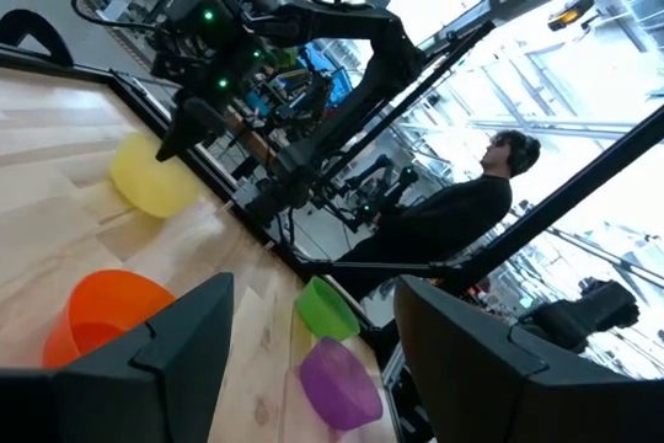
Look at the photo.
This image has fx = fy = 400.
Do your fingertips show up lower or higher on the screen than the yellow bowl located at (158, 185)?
lower
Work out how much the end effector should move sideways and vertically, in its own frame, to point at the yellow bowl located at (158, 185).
left: 6.7 inches; down: 2.6 inches
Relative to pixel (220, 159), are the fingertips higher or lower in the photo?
lower
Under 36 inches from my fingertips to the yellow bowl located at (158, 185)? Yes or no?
yes
